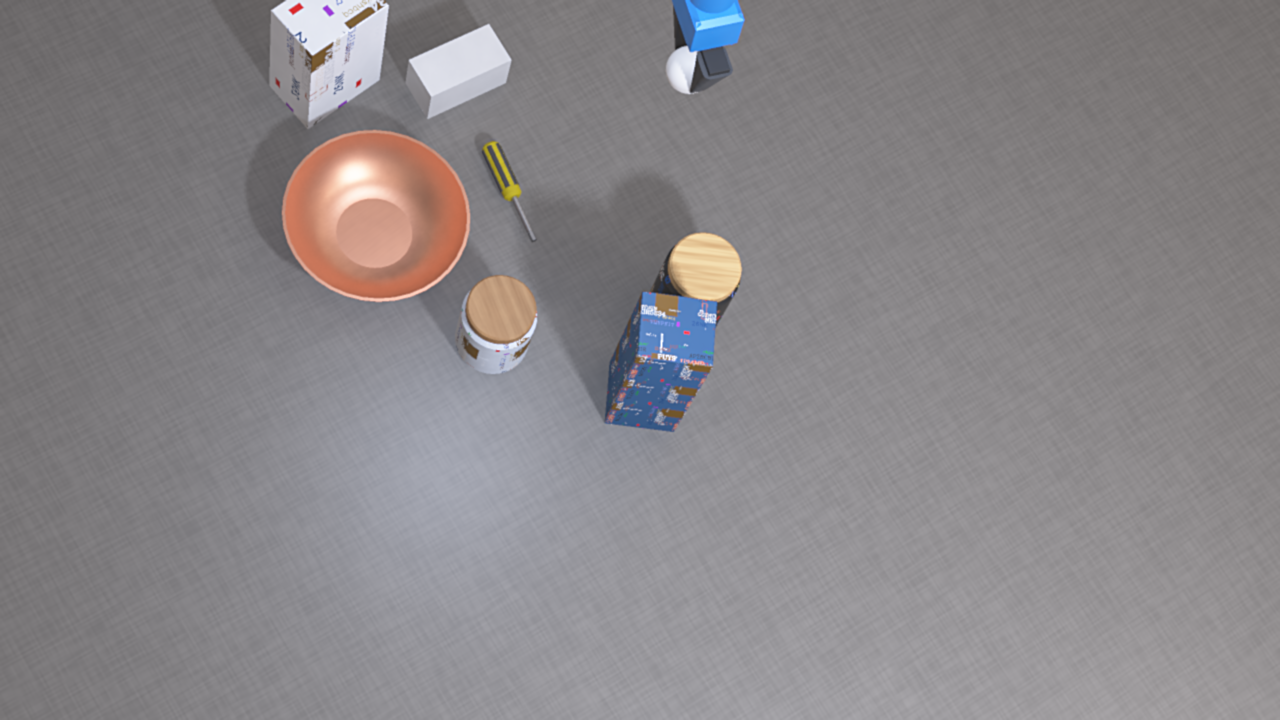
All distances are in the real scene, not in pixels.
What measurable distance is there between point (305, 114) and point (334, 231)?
0.414ft

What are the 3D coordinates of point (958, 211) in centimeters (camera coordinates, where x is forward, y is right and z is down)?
(230.3, 34.7, -16.2)

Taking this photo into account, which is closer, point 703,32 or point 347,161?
point 703,32

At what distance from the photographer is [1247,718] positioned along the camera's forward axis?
2158 millimetres

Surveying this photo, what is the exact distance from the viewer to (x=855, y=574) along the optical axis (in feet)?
7.016

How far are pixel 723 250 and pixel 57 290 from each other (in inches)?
26.03

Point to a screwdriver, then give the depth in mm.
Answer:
[506,180], 2198 mm

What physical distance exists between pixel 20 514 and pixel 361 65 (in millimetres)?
563

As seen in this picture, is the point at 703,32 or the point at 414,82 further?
the point at 414,82

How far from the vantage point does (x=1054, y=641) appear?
7.056ft

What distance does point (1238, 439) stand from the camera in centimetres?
226.6

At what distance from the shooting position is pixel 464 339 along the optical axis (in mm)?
2096

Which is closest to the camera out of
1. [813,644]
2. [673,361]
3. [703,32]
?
[703,32]

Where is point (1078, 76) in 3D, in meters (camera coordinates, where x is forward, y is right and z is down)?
(2.390, 0.495, -0.320)

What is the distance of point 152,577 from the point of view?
2.015 metres

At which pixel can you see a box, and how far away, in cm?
[660, 361], 197.2 cm

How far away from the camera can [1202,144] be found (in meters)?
2.387

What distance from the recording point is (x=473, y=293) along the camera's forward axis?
206.9 centimetres

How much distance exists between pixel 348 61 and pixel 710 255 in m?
0.415
